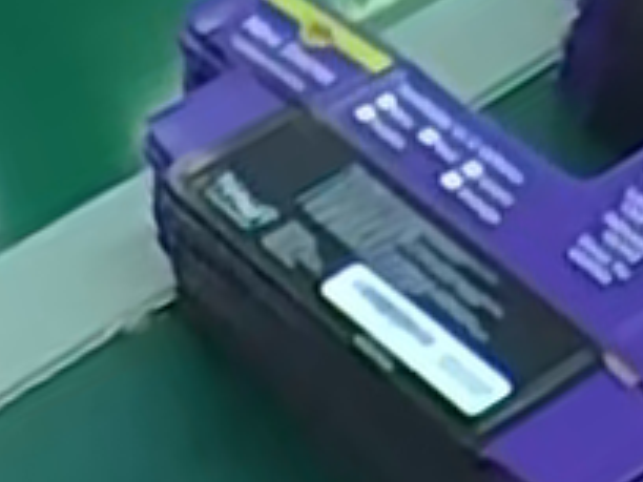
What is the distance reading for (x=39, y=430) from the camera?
0.523 m

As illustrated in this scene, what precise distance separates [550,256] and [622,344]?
0.030 m

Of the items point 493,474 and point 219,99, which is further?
point 219,99

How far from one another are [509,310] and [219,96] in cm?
10.1

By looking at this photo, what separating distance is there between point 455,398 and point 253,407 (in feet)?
0.238

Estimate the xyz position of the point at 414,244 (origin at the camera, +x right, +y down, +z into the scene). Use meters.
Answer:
(0.022, 0.001, 0.513)

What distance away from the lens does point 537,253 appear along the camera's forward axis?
511 mm

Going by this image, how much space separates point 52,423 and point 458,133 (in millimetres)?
122

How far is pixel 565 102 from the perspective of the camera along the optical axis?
2.073 ft

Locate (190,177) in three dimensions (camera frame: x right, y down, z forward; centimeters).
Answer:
(-3.1, -1.5, 51.9)

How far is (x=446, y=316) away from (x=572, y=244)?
3.9 centimetres

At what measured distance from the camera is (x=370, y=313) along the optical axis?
49.7cm

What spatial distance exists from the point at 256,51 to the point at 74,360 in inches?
3.66

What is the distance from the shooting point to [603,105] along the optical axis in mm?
620

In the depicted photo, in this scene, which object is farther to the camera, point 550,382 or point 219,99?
point 219,99

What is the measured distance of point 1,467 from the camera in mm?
511

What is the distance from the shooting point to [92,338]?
0.548m

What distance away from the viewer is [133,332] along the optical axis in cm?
55.0

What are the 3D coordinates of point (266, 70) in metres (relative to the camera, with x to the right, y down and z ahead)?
(-0.014, -0.043, 0.557)

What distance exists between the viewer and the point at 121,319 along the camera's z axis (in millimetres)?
551
